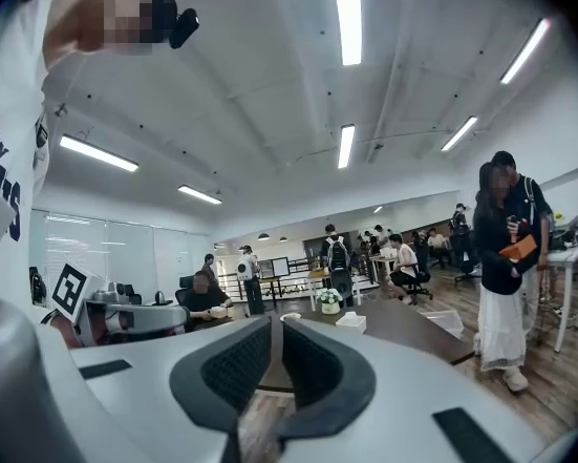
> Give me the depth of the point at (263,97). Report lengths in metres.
Approximately 2.25 m
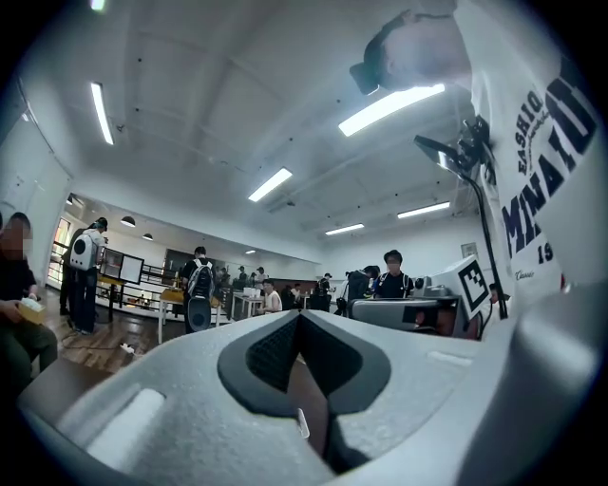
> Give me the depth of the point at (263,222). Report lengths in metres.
Approximately 4.41 m
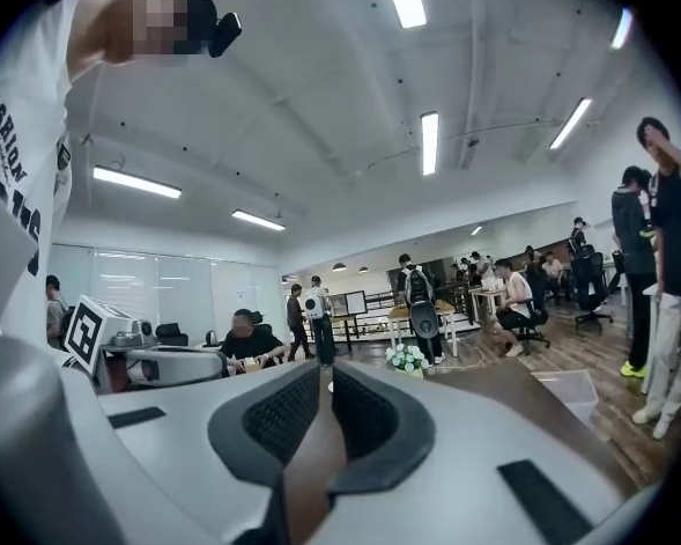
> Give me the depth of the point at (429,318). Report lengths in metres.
Approximately 2.17 m
